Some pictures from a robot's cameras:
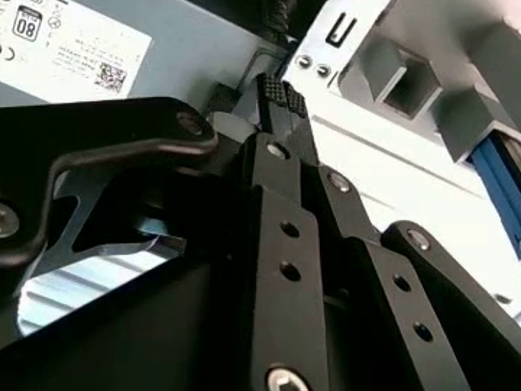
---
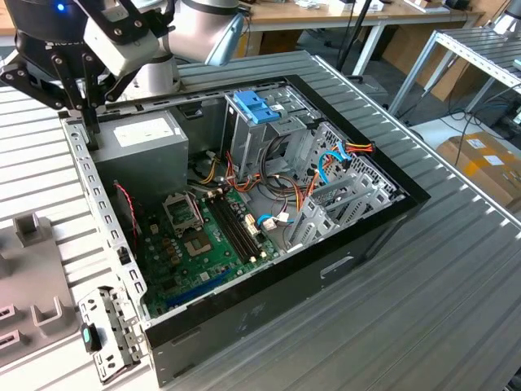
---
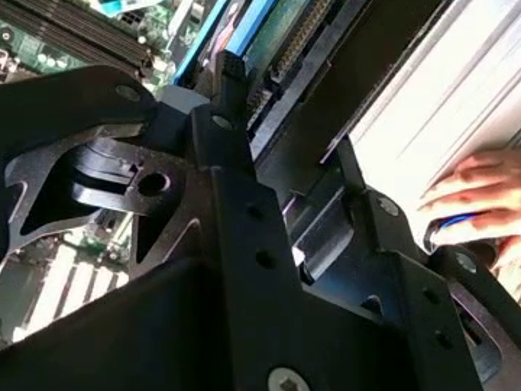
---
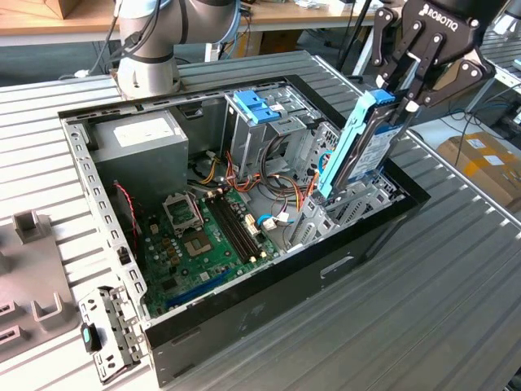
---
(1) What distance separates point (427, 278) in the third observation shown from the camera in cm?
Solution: 10 cm.
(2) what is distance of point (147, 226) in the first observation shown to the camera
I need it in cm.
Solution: 11 cm.
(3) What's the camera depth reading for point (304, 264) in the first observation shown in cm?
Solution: 9 cm.
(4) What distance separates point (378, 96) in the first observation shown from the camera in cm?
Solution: 34 cm.
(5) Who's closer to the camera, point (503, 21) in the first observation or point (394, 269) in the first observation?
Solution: Point (394, 269) in the first observation.
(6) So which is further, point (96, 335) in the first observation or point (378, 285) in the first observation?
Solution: Point (378, 285) in the first observation.
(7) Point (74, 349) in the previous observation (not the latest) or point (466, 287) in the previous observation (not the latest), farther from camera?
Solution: Point (466, 287) in the previous observation (not the latest).
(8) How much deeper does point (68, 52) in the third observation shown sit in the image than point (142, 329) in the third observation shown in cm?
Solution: 34 cm.
